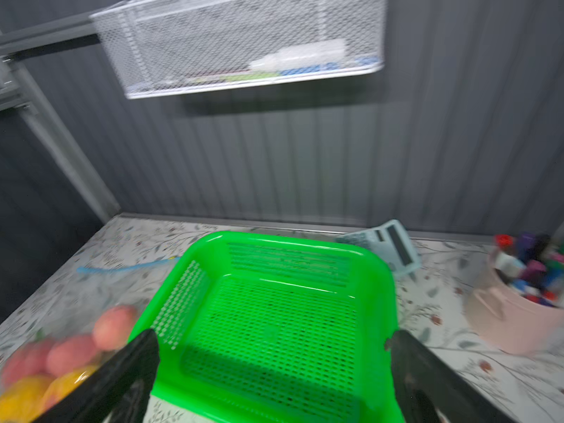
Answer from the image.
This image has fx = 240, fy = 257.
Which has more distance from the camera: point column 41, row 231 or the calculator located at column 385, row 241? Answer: Farther: point column 41, row 231
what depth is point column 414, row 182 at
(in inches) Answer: Depth: 19.4 in.
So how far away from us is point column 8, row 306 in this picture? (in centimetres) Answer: It's about 56.9 cm away.
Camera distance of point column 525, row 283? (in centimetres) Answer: About 31.3 cm.
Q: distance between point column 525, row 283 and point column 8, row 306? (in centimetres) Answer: 102.9 cm or so.
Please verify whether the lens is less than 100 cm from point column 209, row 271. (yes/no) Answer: Yes
